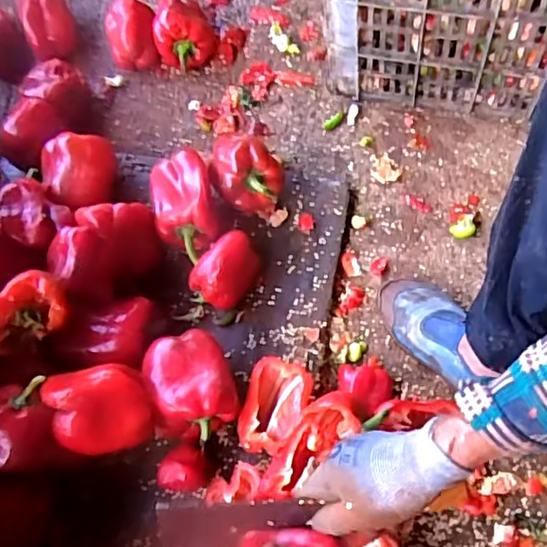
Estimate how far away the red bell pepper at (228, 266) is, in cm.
72.0
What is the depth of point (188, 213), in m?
0.697
